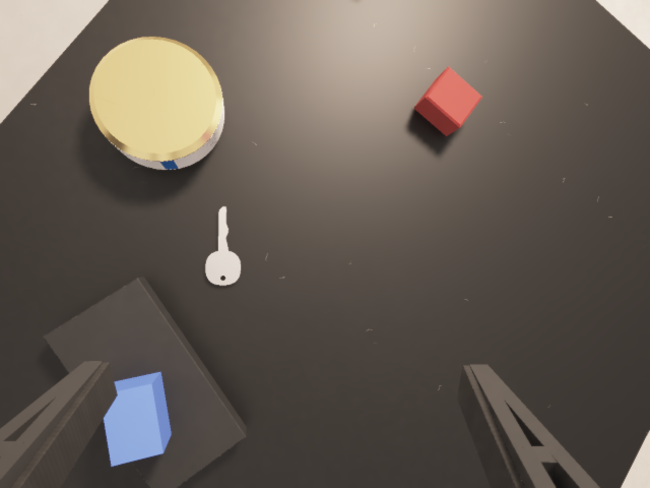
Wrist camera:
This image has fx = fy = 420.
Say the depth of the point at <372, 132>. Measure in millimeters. Close to 344 mm.
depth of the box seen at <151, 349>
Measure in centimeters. Looks like 28.4 cm.
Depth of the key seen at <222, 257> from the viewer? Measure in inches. Looks like 12.3 in.
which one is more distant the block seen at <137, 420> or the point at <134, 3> The point at <134, 3> is the more distant one.
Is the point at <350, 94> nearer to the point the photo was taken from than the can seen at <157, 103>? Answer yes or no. no
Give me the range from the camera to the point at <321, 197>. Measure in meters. 0.333 m.
